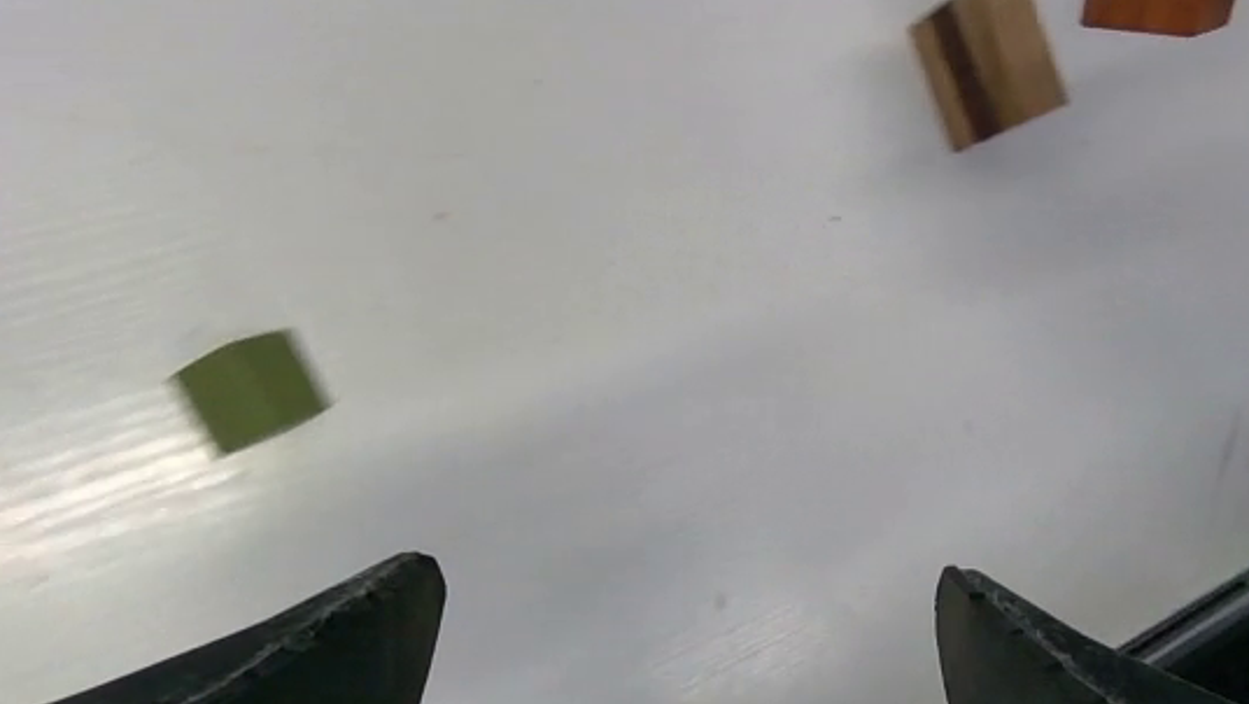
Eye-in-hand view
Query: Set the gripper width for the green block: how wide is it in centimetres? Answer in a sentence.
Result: The real-world width of the green block is close to 4 cm.
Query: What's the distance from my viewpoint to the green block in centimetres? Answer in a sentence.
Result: By my estimate, the green block is 28 cm from the camera.
